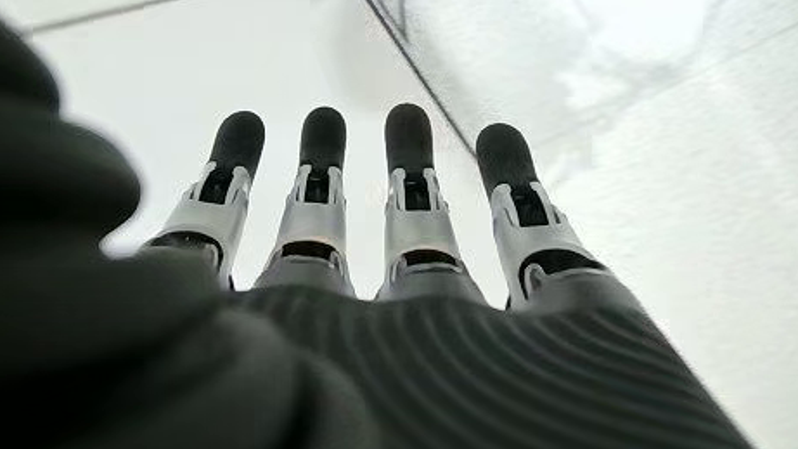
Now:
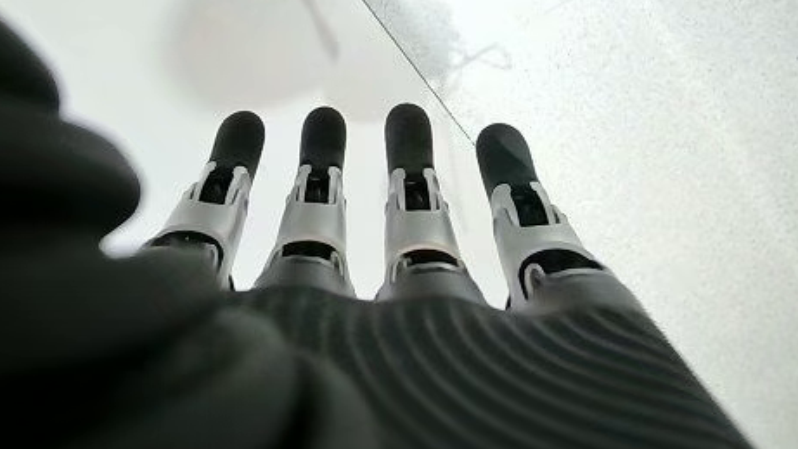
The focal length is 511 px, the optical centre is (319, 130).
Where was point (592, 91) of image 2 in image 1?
[670, 198]
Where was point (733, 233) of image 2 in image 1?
out of view
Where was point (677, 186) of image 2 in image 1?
[766, 317]
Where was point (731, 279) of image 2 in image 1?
out of view
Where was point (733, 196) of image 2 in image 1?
out of view
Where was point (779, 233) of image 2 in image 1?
out of view
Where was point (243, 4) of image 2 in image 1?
[283, 88]
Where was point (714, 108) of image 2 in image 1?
out of view
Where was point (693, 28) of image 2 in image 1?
[792, 142]
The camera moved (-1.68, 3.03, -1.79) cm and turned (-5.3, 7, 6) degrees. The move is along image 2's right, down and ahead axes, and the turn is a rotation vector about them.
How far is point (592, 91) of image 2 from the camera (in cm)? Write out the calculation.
Same point in image 1: (670, 198)
Lens distortion: small
Without the rotation = (670, 198) rotated by (5.3, -7, -6) degrees = (586, 116)
Shift in y = 116 − 91 = 25 px
Pixels from centre = 116 − 130 = -14 px
Depth = (focal length × move down − pixels from centre × move ahead) / shift = (511 × 3.03 − (-14) × (-1.79)) / 25 = (1548.33 − 25.06) / 25 = 1523.27 / 25 = 60.9 cm
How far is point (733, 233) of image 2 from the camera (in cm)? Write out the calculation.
Same point in image 1: out of view, so can't triangulate
Estimated depth ≈ 63.9 cm
